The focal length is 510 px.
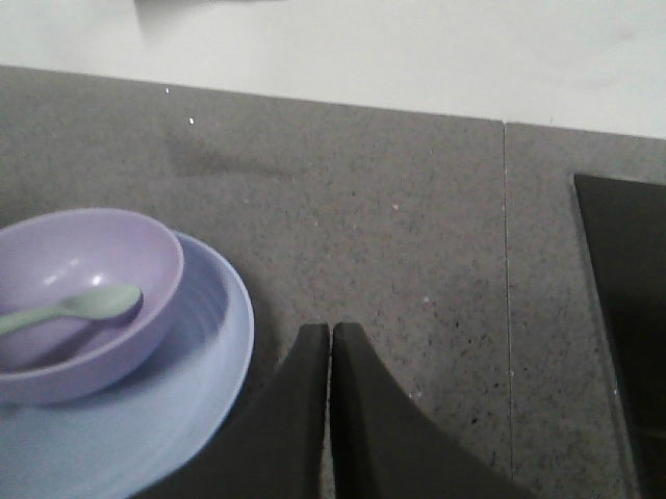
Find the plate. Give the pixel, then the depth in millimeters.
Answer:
(213, 344), 304 millimeters

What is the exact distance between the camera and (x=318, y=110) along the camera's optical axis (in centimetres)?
58.0

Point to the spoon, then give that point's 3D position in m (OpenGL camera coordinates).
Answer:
[73, 310], at (-0.147, -0.045, -0.293)

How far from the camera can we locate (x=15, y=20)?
63.3 cm

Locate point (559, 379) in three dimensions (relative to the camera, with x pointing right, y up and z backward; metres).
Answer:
(0.129, -0.086, -0.298)

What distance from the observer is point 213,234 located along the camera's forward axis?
1.319 ft

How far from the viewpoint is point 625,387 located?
0.288 meters

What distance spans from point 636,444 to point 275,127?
418 mm

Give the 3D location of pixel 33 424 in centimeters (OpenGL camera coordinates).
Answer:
(-15.4, -10.0, -26.7)

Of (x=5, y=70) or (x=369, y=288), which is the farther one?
(x=5, y=70)

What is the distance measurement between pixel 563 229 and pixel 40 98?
573mm

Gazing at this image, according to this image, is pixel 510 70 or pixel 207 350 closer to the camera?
pixel 207 350

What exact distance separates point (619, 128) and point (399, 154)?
0.763ft

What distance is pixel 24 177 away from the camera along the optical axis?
1.530 ft

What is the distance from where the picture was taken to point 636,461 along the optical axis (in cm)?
25.8

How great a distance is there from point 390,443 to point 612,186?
44.8 cm

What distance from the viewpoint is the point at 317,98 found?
595 millimetres

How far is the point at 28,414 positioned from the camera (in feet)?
0.890
